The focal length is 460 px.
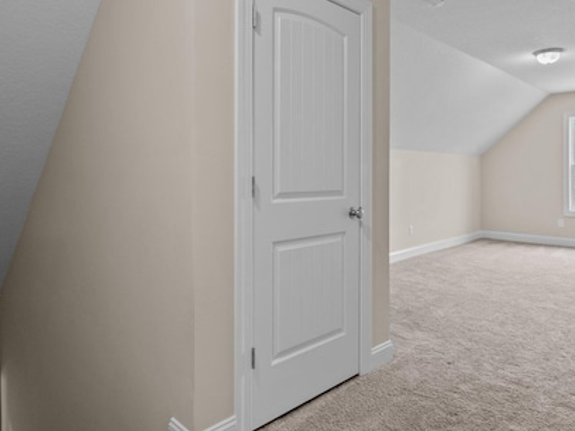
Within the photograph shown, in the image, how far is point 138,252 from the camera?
2091 mm

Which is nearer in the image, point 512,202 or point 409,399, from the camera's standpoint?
point 409,399

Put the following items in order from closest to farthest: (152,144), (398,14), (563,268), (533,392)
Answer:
(152,144) → (533,392) → (398,14) → (563,268)

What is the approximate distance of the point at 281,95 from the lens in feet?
6.60

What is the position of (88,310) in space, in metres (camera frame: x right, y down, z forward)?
(-1.04, 0.49, 2.55)

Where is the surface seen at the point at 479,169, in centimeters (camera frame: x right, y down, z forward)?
(324, -77, 741)

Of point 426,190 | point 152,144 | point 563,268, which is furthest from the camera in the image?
point 426,190

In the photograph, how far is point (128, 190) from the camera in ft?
6.98

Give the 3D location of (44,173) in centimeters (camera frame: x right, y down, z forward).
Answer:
(-150, -27, 296)

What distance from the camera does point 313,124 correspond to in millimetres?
2154

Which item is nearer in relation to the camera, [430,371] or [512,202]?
[430,371]

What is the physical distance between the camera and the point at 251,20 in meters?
1.85

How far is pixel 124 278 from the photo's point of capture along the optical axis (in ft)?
7.22

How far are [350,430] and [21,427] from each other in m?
2.74

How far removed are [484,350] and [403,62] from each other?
2665 millimetres

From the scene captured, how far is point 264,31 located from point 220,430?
5.38ft

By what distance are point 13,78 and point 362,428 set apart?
2.39 m

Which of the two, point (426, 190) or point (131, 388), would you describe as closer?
point (131, 388)

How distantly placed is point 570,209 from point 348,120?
5.73m

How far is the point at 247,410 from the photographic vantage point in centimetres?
200

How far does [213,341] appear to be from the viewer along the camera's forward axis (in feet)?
6.13

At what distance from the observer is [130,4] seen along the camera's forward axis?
80.8 inches

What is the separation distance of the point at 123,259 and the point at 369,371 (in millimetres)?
1424
